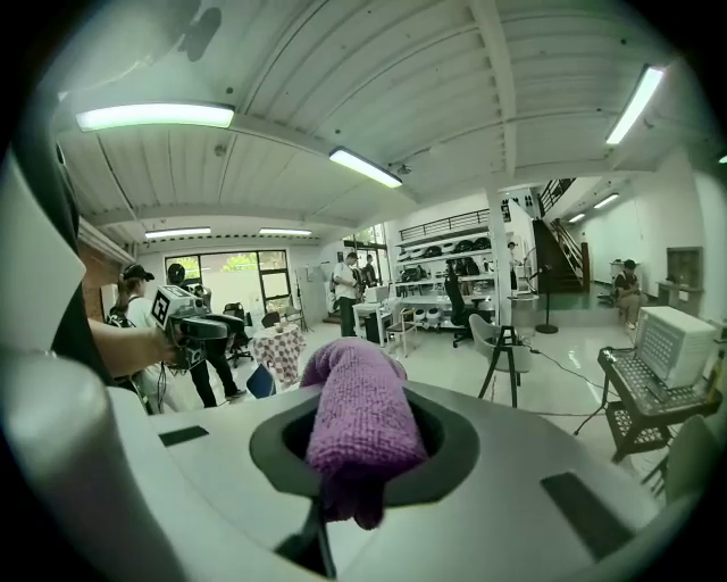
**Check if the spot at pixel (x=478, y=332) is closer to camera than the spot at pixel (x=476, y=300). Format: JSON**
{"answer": true}

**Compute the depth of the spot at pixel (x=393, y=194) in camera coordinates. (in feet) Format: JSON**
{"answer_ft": 11.0}

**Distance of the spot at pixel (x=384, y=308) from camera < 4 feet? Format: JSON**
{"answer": false}

